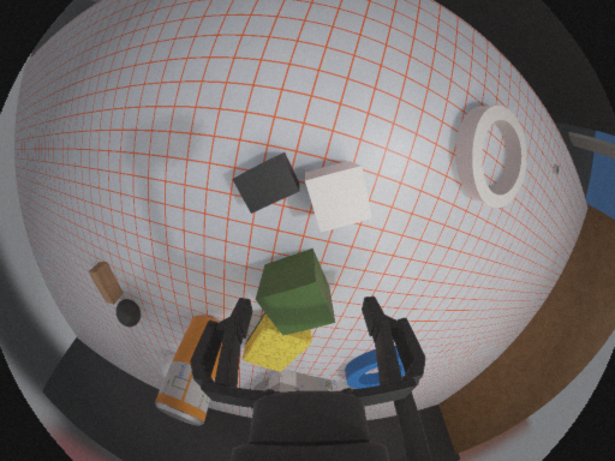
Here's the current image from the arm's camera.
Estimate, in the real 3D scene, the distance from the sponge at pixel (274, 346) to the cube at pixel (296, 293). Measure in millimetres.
About 103 mm
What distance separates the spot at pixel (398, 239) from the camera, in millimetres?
About 182 mm
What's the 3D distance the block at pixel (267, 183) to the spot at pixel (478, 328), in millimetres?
About 456 mm
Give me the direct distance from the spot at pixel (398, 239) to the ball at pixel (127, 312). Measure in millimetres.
About 354 mm
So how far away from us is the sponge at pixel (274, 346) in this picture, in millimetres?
About 199 mm
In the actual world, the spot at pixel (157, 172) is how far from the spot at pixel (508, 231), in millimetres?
About 419 mm
